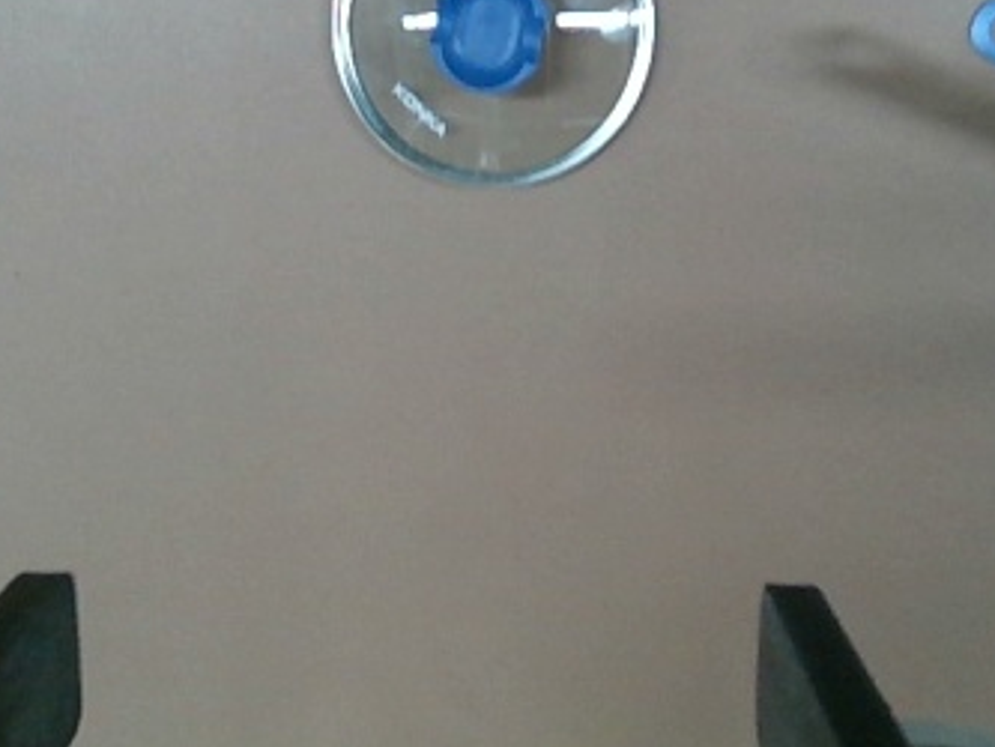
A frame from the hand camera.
How far must the arm move sideways so the gripper is aligned with the blue knob?
Right 0.4 in
How far ahead along the tool axis is the blue knob from the TCP?
Approx. 16.5 in
wrist camera vertical offset from the gripper's centerline to the blue knob
Up 4.8 in
